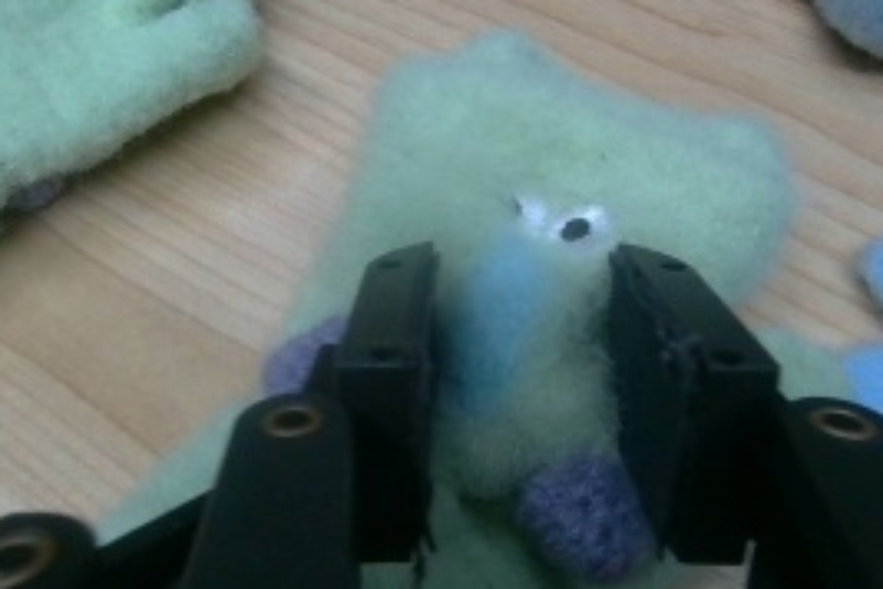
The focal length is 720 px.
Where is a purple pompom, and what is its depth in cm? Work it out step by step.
Position in the image: (577, 514)
Edges: (556, 465), (614, 580)
Span in the image = √((614 − 556)² + (580 − 465)²) = 129 px
Real span ≈ 1.4 cm
Depth = focal length × real span ÷ span in the image = 720 × 1.4 ÷ 129 = 7.8 cm
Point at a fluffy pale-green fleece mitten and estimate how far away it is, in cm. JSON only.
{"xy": [47, 21], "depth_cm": 12.9}
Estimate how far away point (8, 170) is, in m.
0.116
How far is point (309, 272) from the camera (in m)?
0.127
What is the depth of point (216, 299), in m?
0.124
